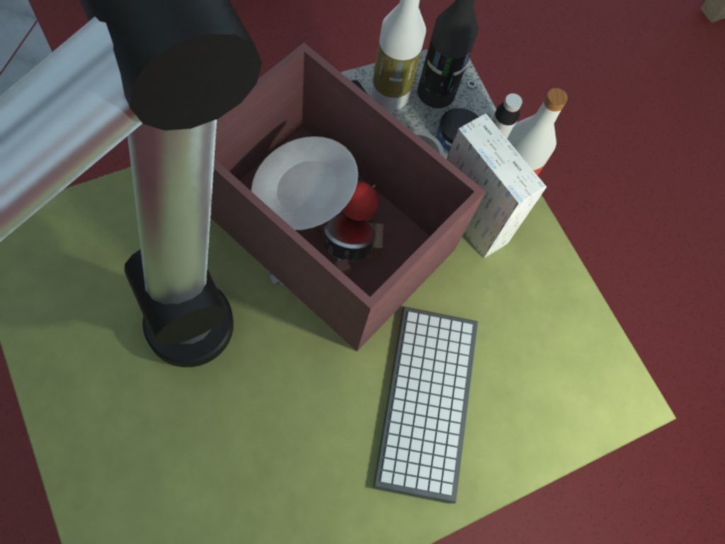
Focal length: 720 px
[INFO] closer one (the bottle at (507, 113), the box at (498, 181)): The box.
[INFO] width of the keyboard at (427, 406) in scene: 0.13m.
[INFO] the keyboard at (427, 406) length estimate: 0.30m.
